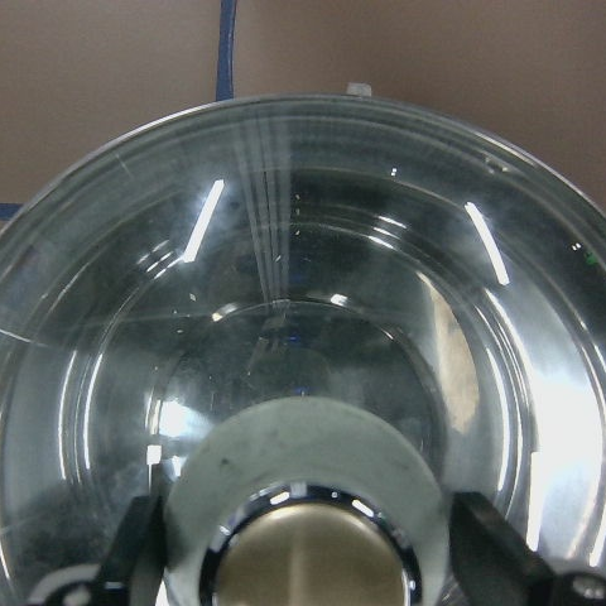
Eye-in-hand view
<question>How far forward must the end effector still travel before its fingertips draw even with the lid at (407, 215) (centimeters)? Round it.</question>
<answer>5 cm</answer>
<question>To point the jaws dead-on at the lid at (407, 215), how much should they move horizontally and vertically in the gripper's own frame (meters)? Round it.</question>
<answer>0.04 m to the right, 0.08 m up</answer>
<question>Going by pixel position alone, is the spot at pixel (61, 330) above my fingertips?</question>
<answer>yes</answer>
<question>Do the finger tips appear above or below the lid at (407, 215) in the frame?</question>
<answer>below</answer>
